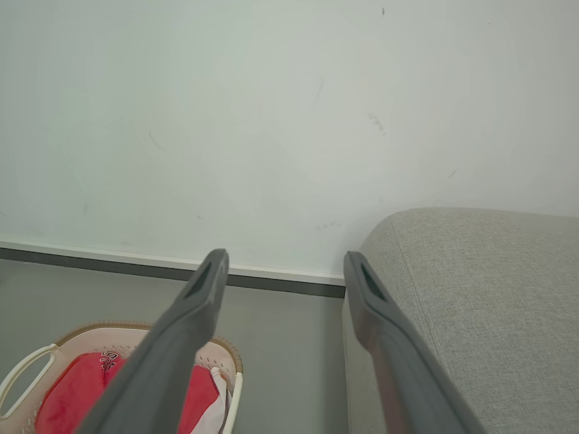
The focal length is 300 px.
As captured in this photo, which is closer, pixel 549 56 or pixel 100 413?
pixel 100 413

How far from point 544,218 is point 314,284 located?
1.561ft

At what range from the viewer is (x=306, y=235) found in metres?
0.670

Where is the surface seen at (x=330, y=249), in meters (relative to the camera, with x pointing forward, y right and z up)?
(0.683, 0.096, -0.076)

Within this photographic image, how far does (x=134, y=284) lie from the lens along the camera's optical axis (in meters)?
0.753

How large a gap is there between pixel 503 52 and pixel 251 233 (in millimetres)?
566

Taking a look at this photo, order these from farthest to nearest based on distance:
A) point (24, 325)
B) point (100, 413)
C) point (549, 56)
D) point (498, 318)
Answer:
point (24, 325) → point (549, 56) → point (498, 318) → point (100, 413)

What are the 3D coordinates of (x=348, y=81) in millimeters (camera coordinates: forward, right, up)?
(514, 100, 229)

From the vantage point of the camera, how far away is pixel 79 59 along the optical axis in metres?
0.543

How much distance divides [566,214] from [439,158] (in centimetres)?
30.0

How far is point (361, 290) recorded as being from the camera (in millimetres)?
86

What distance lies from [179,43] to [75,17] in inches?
7.36

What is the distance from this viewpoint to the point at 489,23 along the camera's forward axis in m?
0.451

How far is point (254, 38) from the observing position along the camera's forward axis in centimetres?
50.0

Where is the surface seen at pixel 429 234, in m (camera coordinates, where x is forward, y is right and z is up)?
(0.385, 0.185, -0.023)

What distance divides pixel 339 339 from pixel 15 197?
33.68 inches

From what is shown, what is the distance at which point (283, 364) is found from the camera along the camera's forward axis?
577mm

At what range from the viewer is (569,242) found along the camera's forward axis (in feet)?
1.104

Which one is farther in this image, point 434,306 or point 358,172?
point 358,172

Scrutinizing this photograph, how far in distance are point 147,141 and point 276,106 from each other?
0.900ft

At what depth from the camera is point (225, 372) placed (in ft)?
1.494

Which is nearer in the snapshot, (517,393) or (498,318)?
(517,393)

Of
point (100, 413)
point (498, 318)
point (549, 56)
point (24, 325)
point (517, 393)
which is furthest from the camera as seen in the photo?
point (24, 325)
